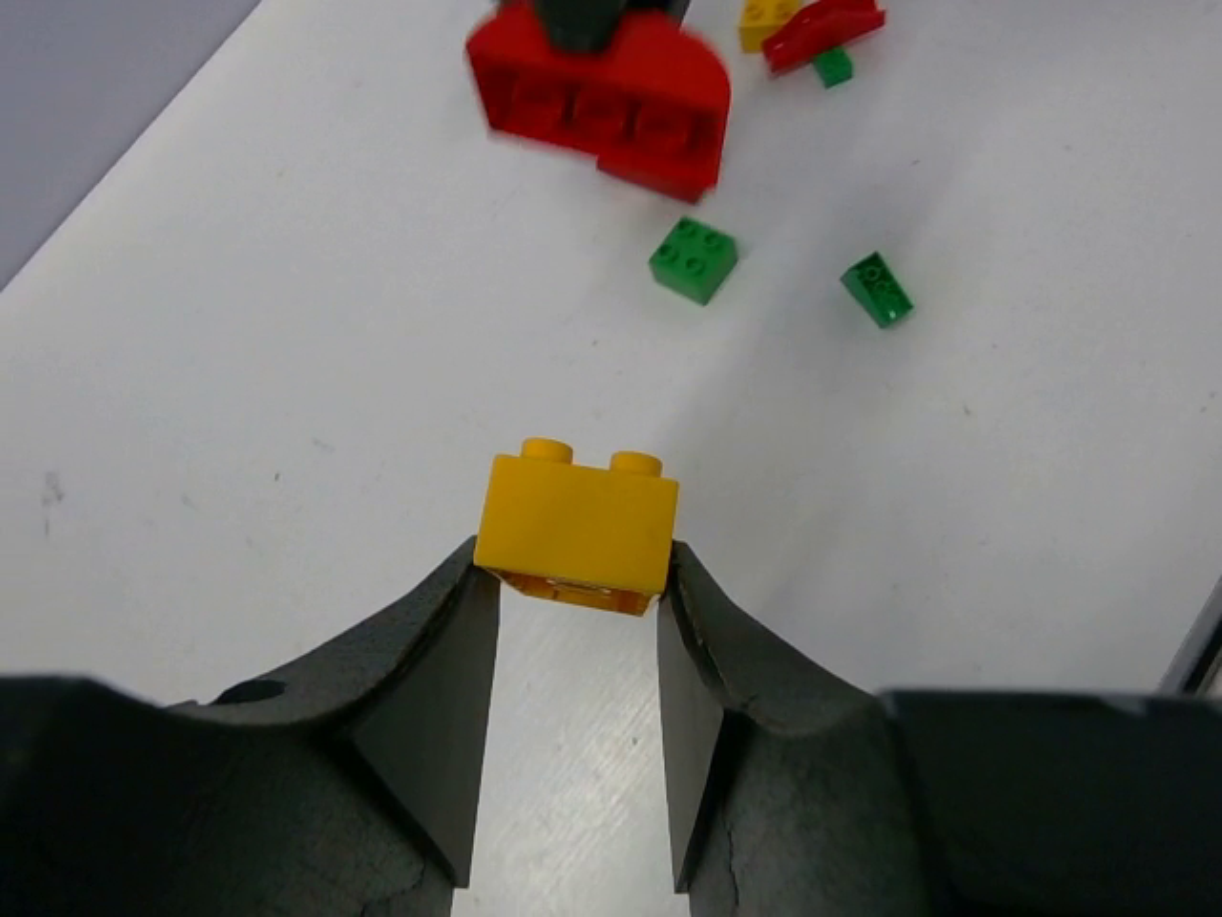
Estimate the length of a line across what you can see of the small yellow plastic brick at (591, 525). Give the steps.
Physical size ≈ 3.0 cm
Opposite edges: (486, 507), (670, 540)
Apparent size = √((670 − 486)² + (540 − 507)²) = 187 px
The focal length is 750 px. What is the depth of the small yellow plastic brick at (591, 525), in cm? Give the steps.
Distance = focal length × physical size ÷ apparent size = 750 × 3.0 ÷ 187 = 12.0 cm
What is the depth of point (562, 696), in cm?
33.0
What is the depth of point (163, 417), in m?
0.445
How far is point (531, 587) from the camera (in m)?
0.146
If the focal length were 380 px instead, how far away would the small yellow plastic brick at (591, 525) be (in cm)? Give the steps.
Distance = focal length × physical size ÷ apparent size = 380 × 3.0 ÷ 187 = 6.1 cm
